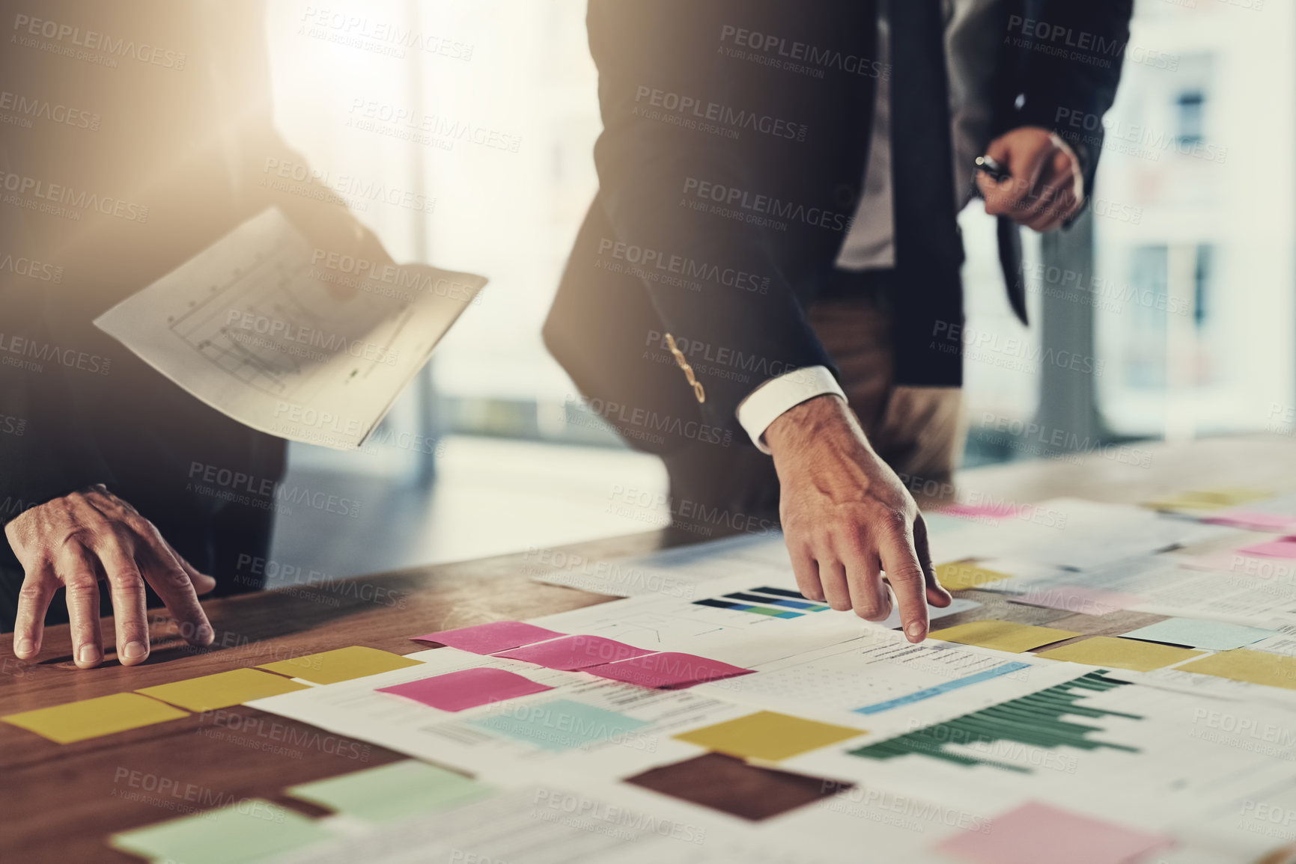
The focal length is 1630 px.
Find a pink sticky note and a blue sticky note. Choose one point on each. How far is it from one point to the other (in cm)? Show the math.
Pink sticky note: at (467, 688), depth ≈ 83.2 cm
Blue sticky note: at (558, 724), depth ≈ 77.5 cm
Gap in the image plane ≈ 5.1 cm
Depth gap = 83.2 - 77.5 = 5.7 cm
Distance = sqrt(gap in the image plane^2 + depth gap^2) = sqrt(5.1^2 + 5.7^2) = 7.6 cm
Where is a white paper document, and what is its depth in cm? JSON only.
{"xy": [293, 329], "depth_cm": 129.3}
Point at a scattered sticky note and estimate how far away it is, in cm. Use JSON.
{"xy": [393, 791], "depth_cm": 69.7}
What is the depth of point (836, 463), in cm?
100.6
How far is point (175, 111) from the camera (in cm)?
155.8
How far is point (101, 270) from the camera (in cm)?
141.4
